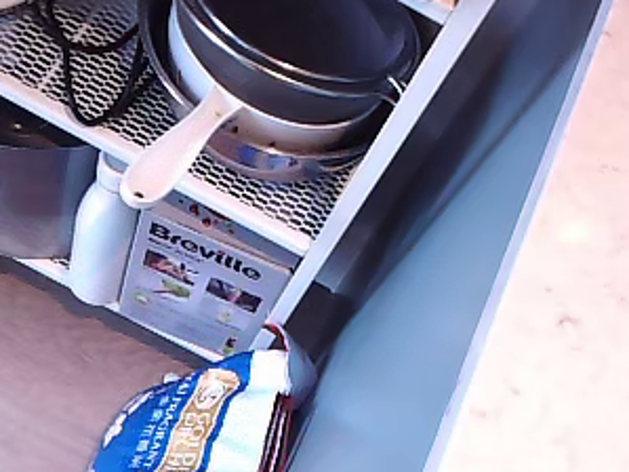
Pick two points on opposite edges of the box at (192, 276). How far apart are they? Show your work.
Real span ≈ 16.6 cm
Opposite edges: (132, 244), (266, 315)
Span in the image = sqrt((266 - 132)^2 + (315 - 244)^2) = 152 px
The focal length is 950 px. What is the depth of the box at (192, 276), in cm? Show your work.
Distance from the camera = focal length * real span / span in the image = 950 * 16.6 / 152 = 103.8 cm
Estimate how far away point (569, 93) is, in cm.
46.7
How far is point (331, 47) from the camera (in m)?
0.79
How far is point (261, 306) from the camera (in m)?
1.05
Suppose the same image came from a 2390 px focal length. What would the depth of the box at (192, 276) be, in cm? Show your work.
Distance from the camera = focal length * real span / span in the image = 2390 * 16.6 / 152 = 261.0 cm
